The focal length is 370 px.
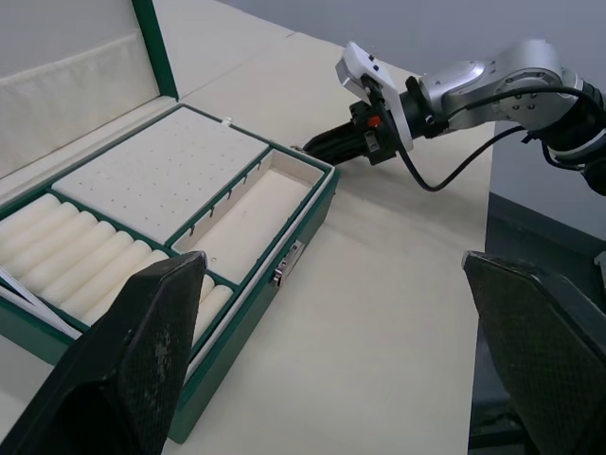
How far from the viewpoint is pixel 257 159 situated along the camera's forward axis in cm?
30.9

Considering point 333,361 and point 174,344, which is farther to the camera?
point 333,361

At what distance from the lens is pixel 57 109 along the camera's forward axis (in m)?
0.268

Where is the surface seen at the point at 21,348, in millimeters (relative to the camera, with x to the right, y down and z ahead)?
(-175, 76, 229)

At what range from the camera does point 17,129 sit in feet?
0.810

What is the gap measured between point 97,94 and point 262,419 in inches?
10.69

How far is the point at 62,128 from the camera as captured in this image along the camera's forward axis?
0.274 meters

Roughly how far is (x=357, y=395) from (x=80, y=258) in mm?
194

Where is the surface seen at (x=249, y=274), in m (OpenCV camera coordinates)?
(-0.033, 0.029, 0.225)

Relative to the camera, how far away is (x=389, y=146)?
1.163ft

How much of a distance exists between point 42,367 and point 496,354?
25.1cm

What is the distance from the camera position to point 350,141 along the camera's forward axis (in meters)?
0.369

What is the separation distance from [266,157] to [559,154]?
278 mm

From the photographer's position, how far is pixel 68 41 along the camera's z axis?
0.266m

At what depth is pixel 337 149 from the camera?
0.378m

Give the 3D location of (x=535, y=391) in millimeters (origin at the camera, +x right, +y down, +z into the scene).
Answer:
(45, 32, 71)

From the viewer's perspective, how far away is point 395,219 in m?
0.381

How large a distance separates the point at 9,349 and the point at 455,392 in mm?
295

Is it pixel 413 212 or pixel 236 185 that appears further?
pixel 413 212

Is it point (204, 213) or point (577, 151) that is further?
point (577, 151)

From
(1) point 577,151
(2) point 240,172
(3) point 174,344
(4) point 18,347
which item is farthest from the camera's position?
(1) point 577,151

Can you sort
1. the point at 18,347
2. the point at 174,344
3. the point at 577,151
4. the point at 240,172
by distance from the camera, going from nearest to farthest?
the point at 174,344, the point at 18,347, the point at 240,172, the point at 577,151

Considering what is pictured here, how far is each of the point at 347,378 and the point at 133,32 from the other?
1.069ft
